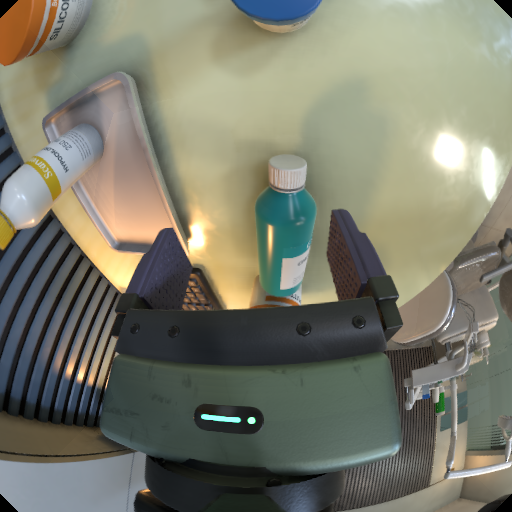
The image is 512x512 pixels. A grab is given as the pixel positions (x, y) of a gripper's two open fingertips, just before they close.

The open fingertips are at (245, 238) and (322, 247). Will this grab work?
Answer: Yes

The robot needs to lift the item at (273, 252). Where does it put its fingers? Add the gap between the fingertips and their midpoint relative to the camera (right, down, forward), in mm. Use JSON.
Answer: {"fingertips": [[249, 230], [319, 235]], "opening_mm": 72, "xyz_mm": [29, -24, 212]}

